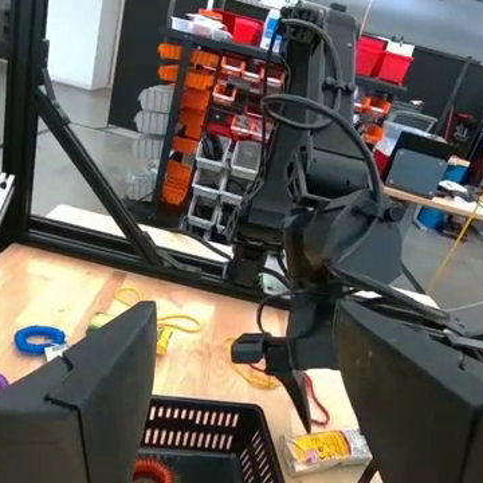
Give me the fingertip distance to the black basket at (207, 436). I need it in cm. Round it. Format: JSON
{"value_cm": 32}

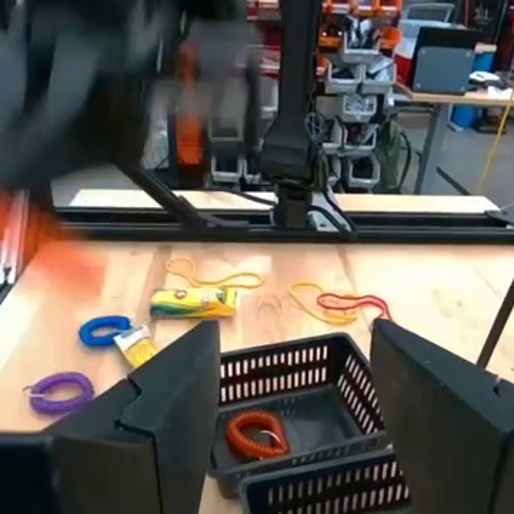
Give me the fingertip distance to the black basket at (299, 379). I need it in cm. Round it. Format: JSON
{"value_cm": 33}

